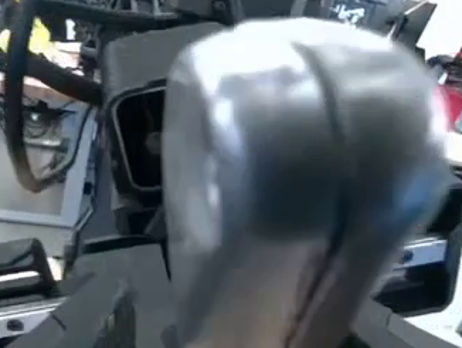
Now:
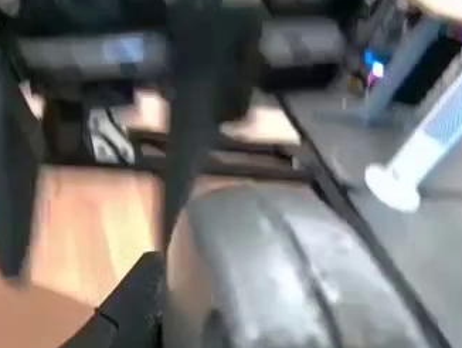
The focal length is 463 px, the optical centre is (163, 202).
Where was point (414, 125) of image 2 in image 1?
hidden
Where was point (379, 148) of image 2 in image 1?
hidden
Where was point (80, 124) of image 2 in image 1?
hidden
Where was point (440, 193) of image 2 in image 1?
out of view
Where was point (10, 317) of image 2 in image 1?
out of view
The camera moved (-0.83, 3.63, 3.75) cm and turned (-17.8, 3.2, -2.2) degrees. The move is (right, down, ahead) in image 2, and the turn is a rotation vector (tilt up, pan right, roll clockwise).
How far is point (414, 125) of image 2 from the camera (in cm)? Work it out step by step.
Same point in image 1: hidden, so can't triangulate
Estimated depth ~ 288.2 cm
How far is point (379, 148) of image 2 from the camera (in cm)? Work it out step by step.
Same point in image 1: hidden, so can't triangulate
Estimated depth ~ 252.4 cm
